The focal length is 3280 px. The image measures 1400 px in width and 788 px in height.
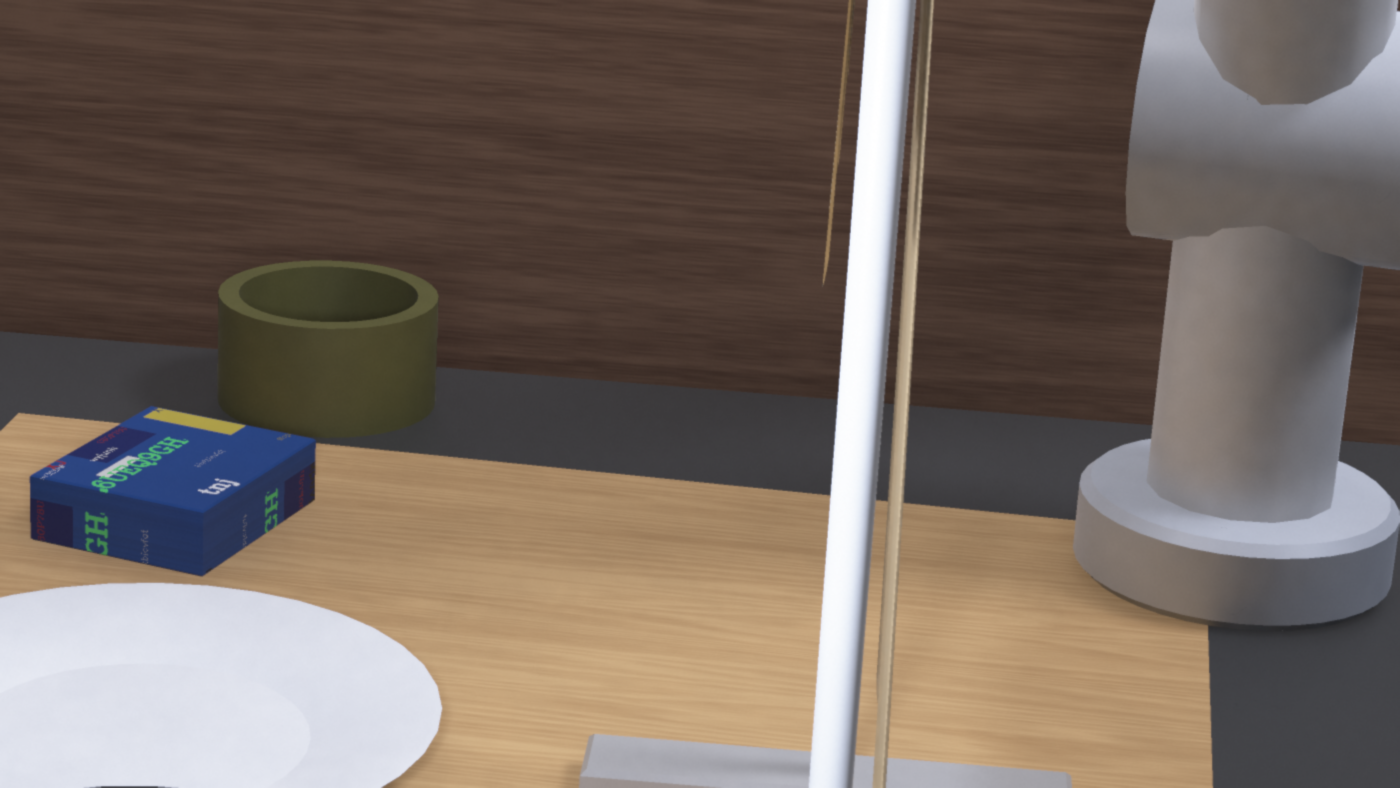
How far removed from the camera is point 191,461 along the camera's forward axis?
4.128 ft

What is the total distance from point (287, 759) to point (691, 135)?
0.680 metres

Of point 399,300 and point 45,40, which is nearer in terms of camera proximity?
point 399,300

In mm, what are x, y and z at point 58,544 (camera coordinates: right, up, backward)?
(-243, -57, -1241)

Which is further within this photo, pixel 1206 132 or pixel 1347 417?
pixel 1347 417

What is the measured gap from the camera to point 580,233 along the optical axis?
1713 mm

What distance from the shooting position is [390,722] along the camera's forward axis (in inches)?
42.68

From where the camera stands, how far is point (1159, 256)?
1.691 meters

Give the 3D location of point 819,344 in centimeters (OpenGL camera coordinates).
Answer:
(6.3, 2.6, -172.2)

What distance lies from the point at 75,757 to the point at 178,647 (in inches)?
3.38

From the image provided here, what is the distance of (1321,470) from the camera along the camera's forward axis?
124.4 centimetres

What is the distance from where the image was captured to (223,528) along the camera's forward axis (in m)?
1.229

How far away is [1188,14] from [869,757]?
1.022 ft

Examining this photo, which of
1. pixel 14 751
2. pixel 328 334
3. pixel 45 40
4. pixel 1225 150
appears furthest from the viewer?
pixel 45 40

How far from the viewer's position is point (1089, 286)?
5.577 feet

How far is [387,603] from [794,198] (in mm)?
546

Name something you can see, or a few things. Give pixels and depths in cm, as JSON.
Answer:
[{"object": "box", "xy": [173, 490], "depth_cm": 122.9}]

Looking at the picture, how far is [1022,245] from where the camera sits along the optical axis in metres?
1.695
